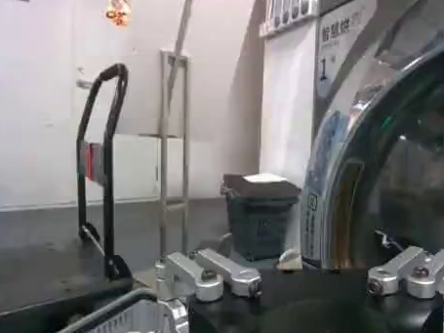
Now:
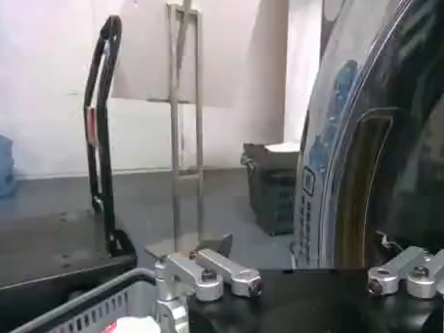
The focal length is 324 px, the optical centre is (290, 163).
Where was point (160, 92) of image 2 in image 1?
[150, 128]
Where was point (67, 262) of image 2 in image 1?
[67, 286]
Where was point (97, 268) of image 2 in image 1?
[98, 291]
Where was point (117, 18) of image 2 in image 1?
[123, 66]
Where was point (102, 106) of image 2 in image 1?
[109, 141]
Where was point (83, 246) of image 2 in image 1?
[78, 272]
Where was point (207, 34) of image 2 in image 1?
[195, 77]
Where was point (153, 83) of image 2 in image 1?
[144, 120]
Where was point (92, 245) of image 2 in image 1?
[87, 271]
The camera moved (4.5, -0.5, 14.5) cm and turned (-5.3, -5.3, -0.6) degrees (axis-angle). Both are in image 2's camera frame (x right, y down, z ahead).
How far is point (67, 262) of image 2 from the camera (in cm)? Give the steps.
In image 1: (67, 286)
Lens distortion: small
Without the rotation = (67, 286) rotated by (5.3, 5.3, 0.6) degrees = (113, 245)
Parallax in x = 113 - 67 = 46 px
Pixels from centre = 113 - 290 = -177 px
Depth = (focal length * move right - pixels from centre * move ahead) / parallax = (324 * 4.5 - (-177) * 14.5) / 46 = (1458 - (-2566.5)) / 46 = 4024.5 / 46 = 87.5 cm
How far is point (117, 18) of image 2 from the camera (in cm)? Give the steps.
In image 1: (123, 66)
Lens distortion: small
Without the rotation = (123, 66) rotated by (5.3, 5.3, 0.6) degrees = (156, 36)
Parallax in x = 156 - 117 = 39 px
Pixels from centre = 156 - 290 = -134 px
Depth = (focal length * move right - pixels from centre * move ahead) / parallax = (324 * 4.5 - (-134) * 14.5) / 39 = (1458 - (-1943)) / 39 = 3401 / 39 = 87.2 cm
